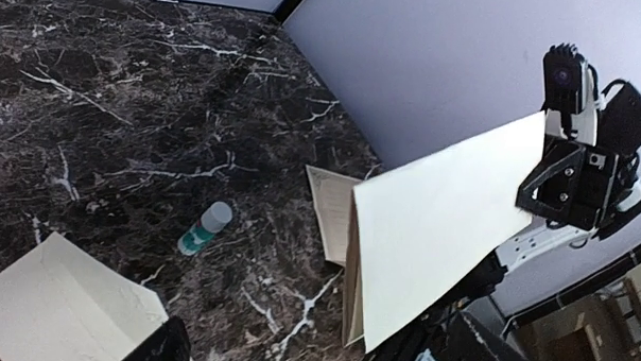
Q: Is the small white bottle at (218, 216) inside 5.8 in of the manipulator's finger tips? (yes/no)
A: No.
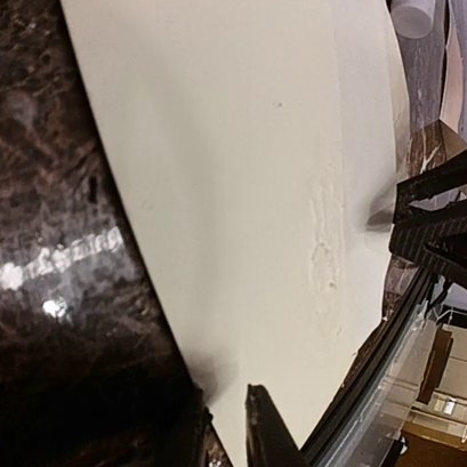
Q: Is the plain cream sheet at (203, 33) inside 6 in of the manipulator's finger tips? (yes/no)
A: Yes.
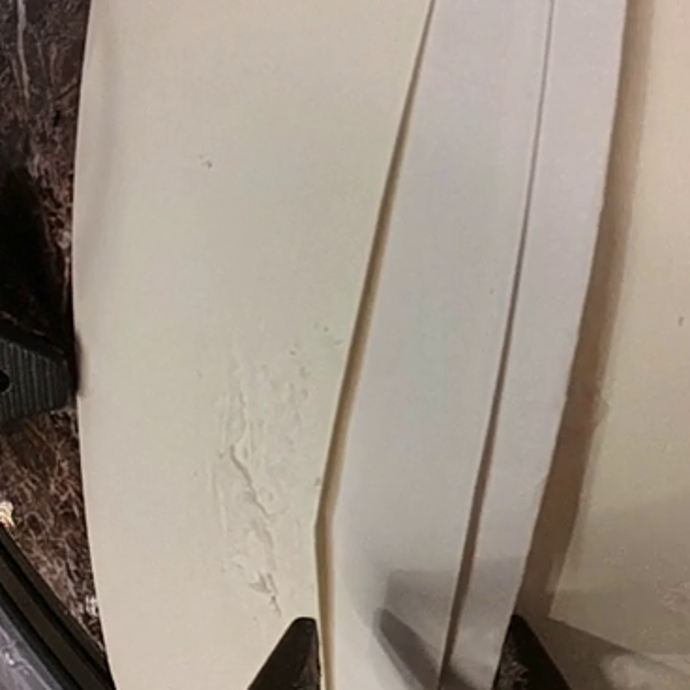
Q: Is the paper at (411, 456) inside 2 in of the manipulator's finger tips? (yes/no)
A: Yes.
